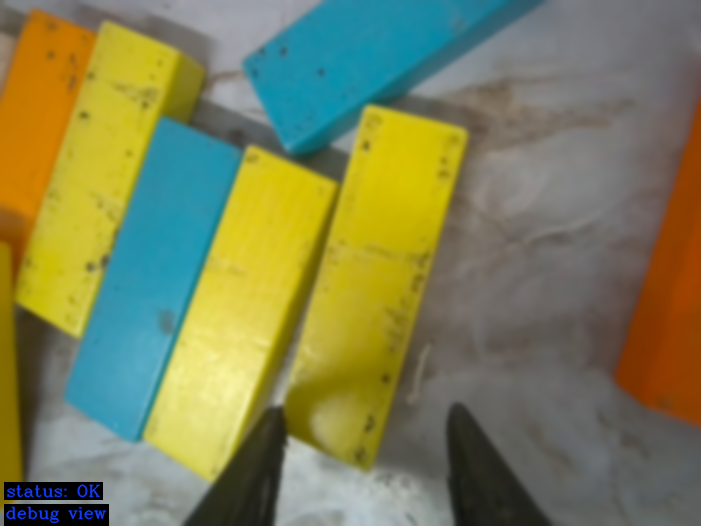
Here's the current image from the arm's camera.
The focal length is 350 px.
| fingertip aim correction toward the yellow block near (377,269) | Right 0.2 cm and up 3.6 cm. |
